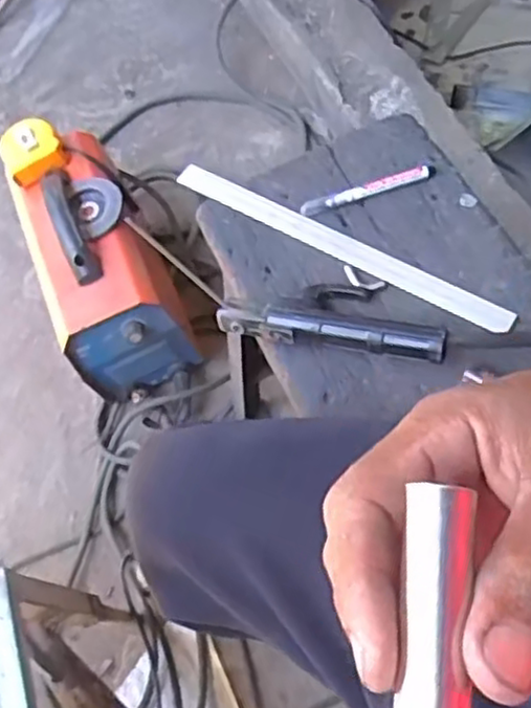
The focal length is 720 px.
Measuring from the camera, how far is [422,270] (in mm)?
645

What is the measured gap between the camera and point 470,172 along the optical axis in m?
1.044

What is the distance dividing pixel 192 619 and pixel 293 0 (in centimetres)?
105.7

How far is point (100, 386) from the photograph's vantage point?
0.985 metres

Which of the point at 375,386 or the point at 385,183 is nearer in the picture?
the point at 375,386

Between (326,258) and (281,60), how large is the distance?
2.457 ft

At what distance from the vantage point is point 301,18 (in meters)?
1.204

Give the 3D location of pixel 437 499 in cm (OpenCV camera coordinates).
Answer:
(4.5, 3.8, 18.6)

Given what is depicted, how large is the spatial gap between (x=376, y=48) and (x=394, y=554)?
43.66 inches

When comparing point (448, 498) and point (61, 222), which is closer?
point (448, 498)

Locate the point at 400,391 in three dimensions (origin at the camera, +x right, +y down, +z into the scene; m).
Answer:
(0.116, 0.032, 0.612)

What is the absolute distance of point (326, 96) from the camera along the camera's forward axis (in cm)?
118.8

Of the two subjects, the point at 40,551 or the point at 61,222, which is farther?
the point at 40,551

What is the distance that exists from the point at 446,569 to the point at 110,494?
880 mm

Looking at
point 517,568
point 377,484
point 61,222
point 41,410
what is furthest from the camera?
point 41,410

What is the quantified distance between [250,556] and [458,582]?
29.8cm

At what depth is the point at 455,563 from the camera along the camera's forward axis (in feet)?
0.600

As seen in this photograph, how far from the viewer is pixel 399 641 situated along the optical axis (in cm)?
18.0

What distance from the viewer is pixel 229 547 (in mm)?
470

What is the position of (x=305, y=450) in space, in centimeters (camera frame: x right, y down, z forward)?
(2.6, 6.3, 47.2)

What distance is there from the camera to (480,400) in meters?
0.220

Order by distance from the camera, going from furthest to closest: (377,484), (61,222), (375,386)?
1. (61,222)
2. (375,386)
3. (377,484)

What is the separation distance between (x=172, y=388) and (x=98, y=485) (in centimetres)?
16.7
